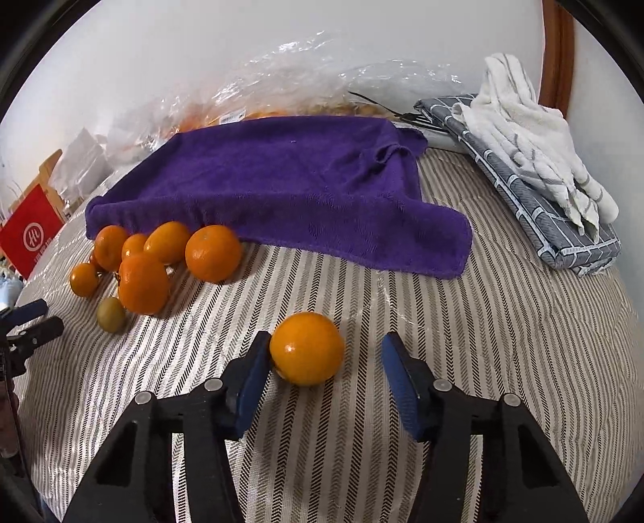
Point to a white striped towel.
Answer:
[531, 133]

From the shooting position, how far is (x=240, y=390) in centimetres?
7.3

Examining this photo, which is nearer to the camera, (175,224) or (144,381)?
(144,381)

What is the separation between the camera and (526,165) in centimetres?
16.7

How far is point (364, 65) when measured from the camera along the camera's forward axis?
0.874ft

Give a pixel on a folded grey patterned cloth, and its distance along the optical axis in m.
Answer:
[535, 209], 0.151 m

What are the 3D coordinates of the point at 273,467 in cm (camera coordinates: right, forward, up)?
(-2.4, 8.4, -8.7)

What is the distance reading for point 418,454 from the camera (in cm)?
8.5

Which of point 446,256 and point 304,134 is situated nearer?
point 446,256

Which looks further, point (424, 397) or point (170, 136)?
point (170, 136)

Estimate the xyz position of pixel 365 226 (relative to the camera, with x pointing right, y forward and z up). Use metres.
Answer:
(0.023, 0.146, 0.028)

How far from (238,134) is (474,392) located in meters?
0.382

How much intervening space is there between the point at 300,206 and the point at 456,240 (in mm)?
100

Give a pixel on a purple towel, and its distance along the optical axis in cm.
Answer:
(282,181), 22.1 cm

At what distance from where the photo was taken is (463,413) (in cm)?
5.9

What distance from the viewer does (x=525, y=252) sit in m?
0.162

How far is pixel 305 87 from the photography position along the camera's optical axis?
318 mm

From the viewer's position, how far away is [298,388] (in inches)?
4.33

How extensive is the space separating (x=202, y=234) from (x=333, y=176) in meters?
0.133

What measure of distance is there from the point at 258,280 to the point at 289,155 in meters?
0.175
